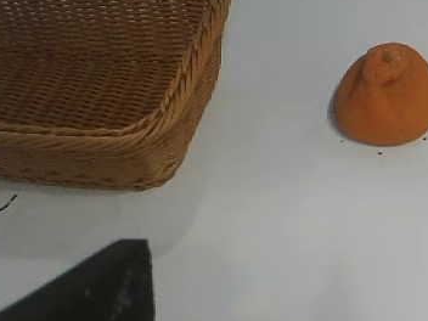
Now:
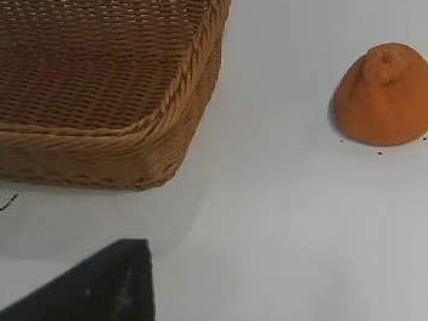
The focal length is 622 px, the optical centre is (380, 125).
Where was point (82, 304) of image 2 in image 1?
on the gripper
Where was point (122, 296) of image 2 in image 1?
on the gripper
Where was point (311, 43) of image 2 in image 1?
out of view
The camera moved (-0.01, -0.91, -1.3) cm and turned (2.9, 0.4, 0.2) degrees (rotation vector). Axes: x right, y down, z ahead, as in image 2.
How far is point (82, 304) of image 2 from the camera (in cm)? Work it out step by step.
Match in image 1: it moves with the camera, so can't triangulate
Depth by eye ≈ 9.4 cm
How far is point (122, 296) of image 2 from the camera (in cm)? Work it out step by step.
Match in image 1: it moves with the camera, so can't triangulate
Depth by eye ≈ 10.7 cm
